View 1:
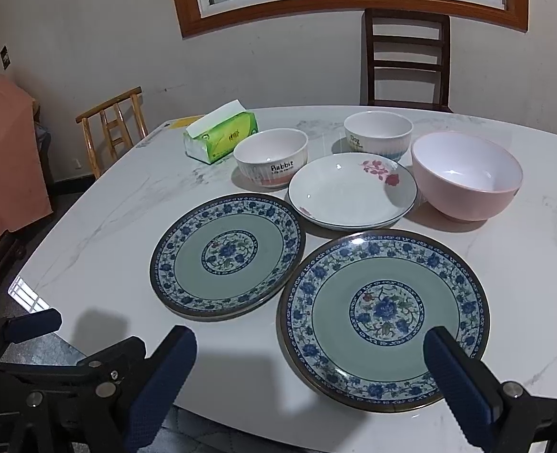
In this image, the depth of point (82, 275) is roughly 40 cm.
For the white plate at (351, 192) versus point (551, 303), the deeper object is the white plate at (351, 192).
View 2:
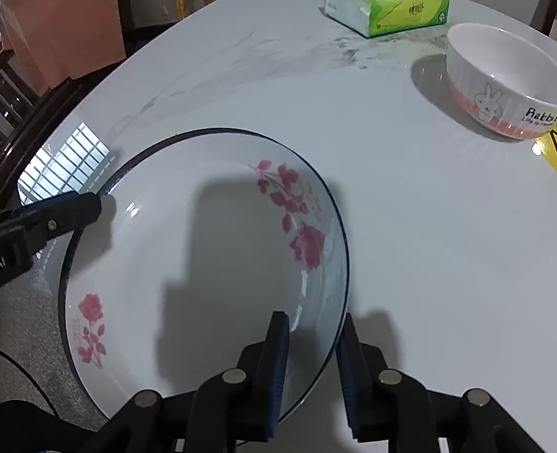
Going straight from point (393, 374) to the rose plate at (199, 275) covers 13 cm.
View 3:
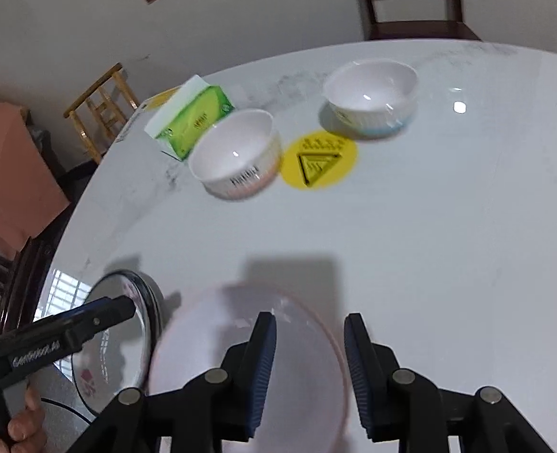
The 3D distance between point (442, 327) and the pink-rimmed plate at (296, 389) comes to 13 cm.
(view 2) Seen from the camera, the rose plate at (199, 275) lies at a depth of 17 cm.
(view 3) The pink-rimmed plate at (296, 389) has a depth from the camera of 21 cm.
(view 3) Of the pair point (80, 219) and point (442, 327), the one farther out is point (80, 219).
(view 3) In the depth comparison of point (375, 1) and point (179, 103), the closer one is point (179, 103).
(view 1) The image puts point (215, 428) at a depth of 23 cm.
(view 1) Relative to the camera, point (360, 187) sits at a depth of 42 cm.
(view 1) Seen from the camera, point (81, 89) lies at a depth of 144 cm.
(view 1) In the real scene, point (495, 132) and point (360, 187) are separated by 41 cm, point to point.
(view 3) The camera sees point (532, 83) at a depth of 28 cm.
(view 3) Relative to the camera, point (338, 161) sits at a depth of 34 cm.
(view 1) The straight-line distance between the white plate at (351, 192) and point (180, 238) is 25 cm.
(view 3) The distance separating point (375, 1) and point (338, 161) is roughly 88 cm.
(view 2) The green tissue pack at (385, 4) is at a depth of 23 cm.
